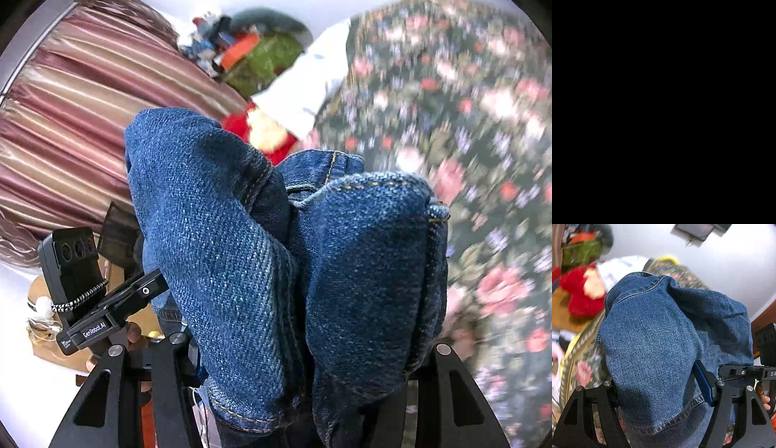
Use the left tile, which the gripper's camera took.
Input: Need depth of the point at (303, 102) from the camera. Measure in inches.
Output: 19.1in.
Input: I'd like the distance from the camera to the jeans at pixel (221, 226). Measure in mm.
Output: 60mm.
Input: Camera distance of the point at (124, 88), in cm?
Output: 115.1cm.
